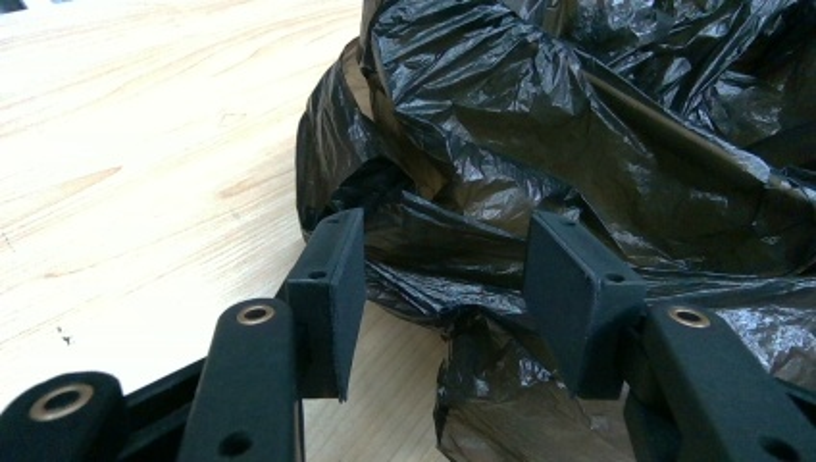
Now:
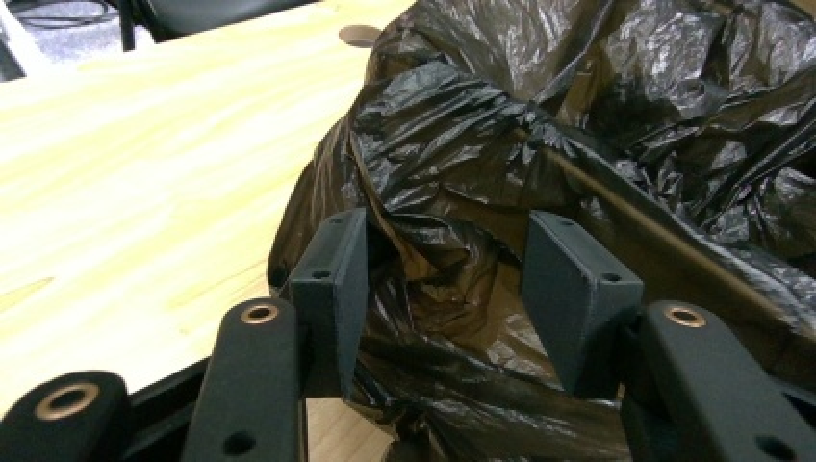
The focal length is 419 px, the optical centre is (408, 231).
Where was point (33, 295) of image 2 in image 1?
[105, 180]
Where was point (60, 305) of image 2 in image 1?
[129, 189]
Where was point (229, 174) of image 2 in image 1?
[267, 94]
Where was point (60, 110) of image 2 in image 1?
[110, 32]
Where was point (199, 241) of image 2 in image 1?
[244, 147]
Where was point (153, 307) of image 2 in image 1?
[207, 195]
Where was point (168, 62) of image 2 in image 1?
out of view
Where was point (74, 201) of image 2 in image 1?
[131, 108]
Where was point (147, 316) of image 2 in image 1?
[203, 202]
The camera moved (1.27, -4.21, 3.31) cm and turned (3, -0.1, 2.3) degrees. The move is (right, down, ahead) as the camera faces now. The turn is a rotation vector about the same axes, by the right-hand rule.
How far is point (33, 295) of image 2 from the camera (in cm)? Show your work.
Same point in image 1: (105, 180)
Lens distortion: small
Corrected for the turn = (105, 180) rotated by (-3, 0.1, -2.3) degrees = (106, 214)
Disparity in y = 214 - 295 = -81 px
Pixels from centre = 214 - 231 = -17 px
Depth = (focal length * move down - pixels from centre * move ahead) / disparity = (419 * (-4.21) - (-17) * 3.31) / (-81) = (-1763.99 - (-56.27)) / (-81) = -1707.72 / (-81) = 21.1 cm
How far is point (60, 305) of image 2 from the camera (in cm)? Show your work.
Same point in image 1: (129, 189)
Lens distortion: small
Corrected for the turn = (129, 189) rotated by (-3, 0.1, -2.3) degrees = (130, 222)
Disparity in y = 222 - 305 = -83 px
Pixels from centre = 222 - 231 = -9 px
Depth = (focal length * move down - pixels from centre * move ahead) / disparity = (419 * (-4.21) - (-9) * 3.31) / (-83) = (-1763.99 - (-29.79)) / (-83) = -1734.2 / (-83) = 20.9 cm
